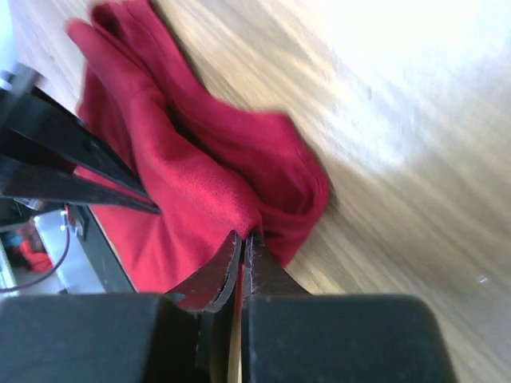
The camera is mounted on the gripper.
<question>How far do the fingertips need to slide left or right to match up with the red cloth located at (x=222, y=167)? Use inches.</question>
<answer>left: 0.6 inches</answer>
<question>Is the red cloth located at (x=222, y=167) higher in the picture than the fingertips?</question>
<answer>yes</answer>
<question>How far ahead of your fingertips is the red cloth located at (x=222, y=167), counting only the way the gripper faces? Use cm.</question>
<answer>4.5 centimetres</answer>
